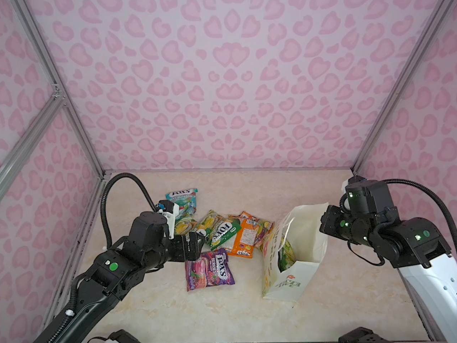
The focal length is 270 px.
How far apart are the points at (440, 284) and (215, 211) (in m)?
0.756
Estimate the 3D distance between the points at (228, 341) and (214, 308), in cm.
10.3
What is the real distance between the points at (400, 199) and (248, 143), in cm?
61.6
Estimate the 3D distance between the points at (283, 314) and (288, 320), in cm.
2.1
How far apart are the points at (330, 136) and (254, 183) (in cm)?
37.5
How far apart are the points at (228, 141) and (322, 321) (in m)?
0.748
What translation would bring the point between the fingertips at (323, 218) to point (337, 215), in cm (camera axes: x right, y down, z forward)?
-0.9, -1.7, -10.1
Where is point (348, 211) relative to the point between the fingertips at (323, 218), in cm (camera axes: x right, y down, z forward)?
1.5, -2.4, -9.9
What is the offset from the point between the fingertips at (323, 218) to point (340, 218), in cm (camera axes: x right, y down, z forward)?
-0.8, -0.9, -11.5
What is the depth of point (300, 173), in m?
1.226
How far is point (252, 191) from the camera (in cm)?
116.6
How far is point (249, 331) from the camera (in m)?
0.804
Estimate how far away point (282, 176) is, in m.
1.217
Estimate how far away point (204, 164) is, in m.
1.240
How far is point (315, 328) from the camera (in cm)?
81.2
